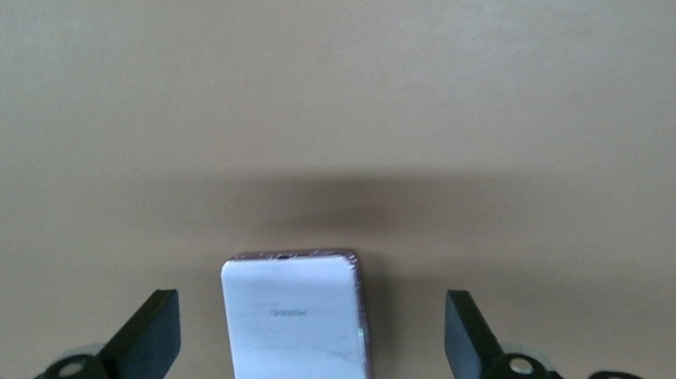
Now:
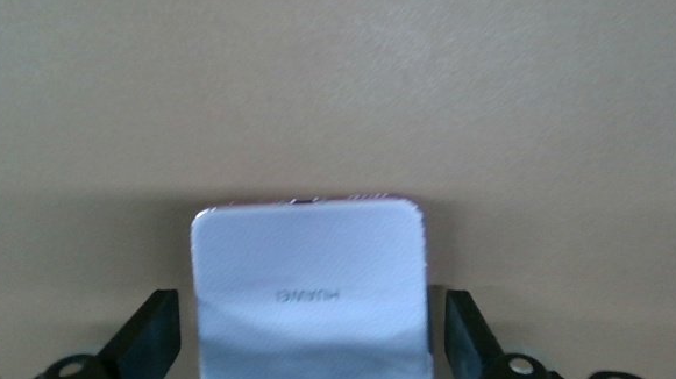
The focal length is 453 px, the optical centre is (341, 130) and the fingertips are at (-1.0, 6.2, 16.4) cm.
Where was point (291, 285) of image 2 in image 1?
[278, 306]
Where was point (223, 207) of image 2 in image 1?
[237, 260]
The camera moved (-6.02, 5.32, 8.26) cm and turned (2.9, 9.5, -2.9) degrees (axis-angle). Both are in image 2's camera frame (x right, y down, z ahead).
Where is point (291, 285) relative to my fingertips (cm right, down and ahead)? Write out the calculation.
In image 1: (278, 306)
Lens distortion: small
Corrected for the turn = (278, 306) rotated by (-2.9, -9.5, 2.9) degrees = (186, 335)
Parallax in x = 186 - 291 = -105 px
Pixels from centre = 186 - 341 = -155 px
Depth = (focal length × move right - pixels from centre × move ahead) / parallax = (453 × (-6.02) - (-155) × 8.26) / (-105) = (-2727.06 - (-1280.3)) / (-105) = -1446.76 / (-105) = 13.8 cm
Right of the camera = (x - centre x) × depth / focal length = (291 - 341) × 13.8 / 453 = -1.5 cm
Down from the camera = (y - centre y) × depth / focal length = (285 - 130) × 13.8 / 453 = 4.7 cm
From the fingertips = (right, down, depth) - fingertips = (-1.5, 4.7, 13.8) - (-1.0, 6.2, 16.4) = (-0.5, -1.5, -2.6) cm
If I closed now, would that point be between the fingertips? maybe
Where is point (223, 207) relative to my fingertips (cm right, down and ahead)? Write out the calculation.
In image 1: (237, 260)
Lens distortion: small
Corrected for the turn = (237, 260) rotated by (-2.9, -9.5, 2.9) degrees = (144, 286)
Parallax in x = 144 - 223 = -79 px
Pixels from centre = 144 - 341 = -197 px
Depth = (focal length × move right - pixels from centre × move ahead) / parallax = (453 × (-6.02) - (-197) × 8.26) / (-79) = (-2727.06 - (-1627.22)) / (-79) = -1099.84 / (-79) = 13.9 cm
Right of the camera = (x - centre x) × depth / focal length = (223 - 341) × 13.9 / 453 = -3.6 cm
Down from the camera = (y - centre y) × depth / focal length = (207 - 130) × 13.9 / 453 = 2.4 cm
From the fingertips = (right, down, depth) - fingertips = (-3.6, 2.4, 13.9) - (-1.0, 6.2, 16.4) = (-2.6, -3.8, -2.5) cm
If I closed now, would that point be between the fingertips? no
